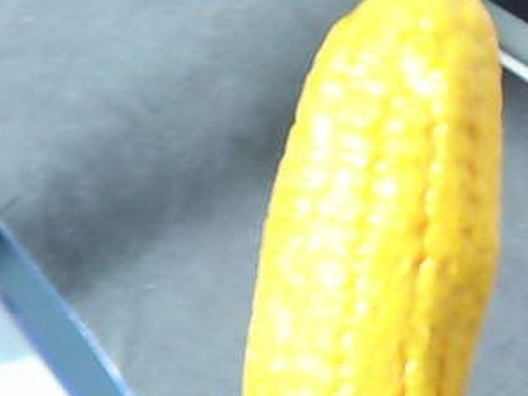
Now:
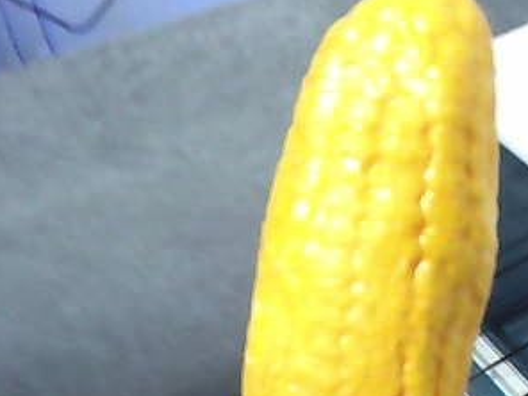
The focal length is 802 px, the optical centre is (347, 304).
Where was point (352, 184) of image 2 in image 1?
moved
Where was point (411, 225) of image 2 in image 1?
moved
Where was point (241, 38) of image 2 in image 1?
out of view
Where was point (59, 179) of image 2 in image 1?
out of view
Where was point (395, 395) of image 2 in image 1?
moved
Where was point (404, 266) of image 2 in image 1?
moved
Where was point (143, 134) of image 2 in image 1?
out of view
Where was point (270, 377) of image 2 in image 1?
moved
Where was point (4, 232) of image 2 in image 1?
out of view
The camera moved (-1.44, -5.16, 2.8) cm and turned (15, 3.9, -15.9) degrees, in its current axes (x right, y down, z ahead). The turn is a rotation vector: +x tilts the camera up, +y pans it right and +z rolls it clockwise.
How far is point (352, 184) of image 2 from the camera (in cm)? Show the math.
Same point in image 1: it moved, so can't triangulate
Depth ≈ 10.9 cm
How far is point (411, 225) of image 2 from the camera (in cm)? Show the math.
Same point in image 1: it moved, so can't triangulate
Depth ≈ 10.9 cm
